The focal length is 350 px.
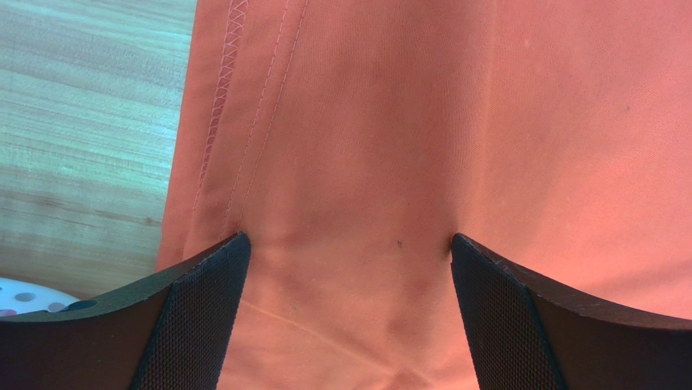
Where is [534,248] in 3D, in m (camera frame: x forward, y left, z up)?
(0.169, -0.089, -0.024)

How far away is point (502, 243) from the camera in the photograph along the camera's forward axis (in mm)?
167

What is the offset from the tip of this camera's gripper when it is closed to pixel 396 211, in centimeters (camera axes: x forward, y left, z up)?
(0.7, -2.1, 1.3)

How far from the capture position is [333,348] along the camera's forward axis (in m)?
0.181

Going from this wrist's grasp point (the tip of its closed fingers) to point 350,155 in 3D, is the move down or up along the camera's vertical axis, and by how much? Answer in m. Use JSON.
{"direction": "up", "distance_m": 0.036}

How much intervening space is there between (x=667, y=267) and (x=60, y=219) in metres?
0.287

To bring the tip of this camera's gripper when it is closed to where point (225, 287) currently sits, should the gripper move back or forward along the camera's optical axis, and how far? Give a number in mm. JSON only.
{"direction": "back", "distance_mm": 28}

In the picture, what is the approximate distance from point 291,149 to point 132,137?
6.0 centimetres

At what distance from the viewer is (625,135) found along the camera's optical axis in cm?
15.4

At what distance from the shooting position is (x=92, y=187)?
13.9 cm

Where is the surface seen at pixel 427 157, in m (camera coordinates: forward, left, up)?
(0.148, -0.032, 0.017)

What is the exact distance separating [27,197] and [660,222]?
0.284m

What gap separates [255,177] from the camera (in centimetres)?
14.4

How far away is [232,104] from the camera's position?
13.3 cm

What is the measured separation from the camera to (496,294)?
103 mm

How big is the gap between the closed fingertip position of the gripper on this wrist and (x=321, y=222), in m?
0.015

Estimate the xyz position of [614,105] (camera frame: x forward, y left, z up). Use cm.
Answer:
(14.9, -11.3, 4.0)

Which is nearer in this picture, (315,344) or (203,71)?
(203,71)

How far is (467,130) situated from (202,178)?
0.362 ft

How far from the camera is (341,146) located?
143 mm

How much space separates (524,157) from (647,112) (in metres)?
0.057

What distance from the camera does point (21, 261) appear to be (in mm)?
146

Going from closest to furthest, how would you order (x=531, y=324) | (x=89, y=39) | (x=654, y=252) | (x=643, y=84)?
(x=531, y=324)
(x=89, y=39)
(x=643, y=84)
(x=654, y=252)

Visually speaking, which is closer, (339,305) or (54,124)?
(54,124)

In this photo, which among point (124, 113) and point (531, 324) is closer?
point (531, 324)

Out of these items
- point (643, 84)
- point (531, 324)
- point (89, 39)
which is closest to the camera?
point (531, 324)
